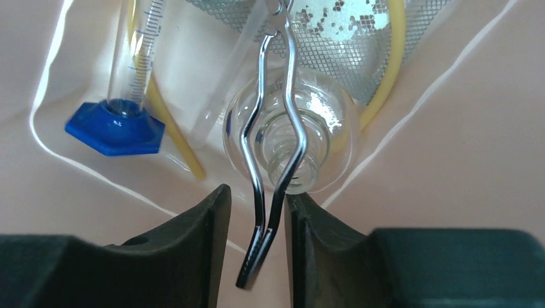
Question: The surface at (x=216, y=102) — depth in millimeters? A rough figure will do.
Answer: 194

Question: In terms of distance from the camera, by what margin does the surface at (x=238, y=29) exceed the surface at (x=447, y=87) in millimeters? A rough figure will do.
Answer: 31

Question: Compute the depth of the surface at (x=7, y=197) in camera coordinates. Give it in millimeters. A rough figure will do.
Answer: 146

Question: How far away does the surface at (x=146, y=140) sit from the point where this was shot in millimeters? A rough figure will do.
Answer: 174

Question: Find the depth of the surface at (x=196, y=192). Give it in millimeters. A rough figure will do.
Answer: 220

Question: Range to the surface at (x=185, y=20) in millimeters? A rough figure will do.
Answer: 171

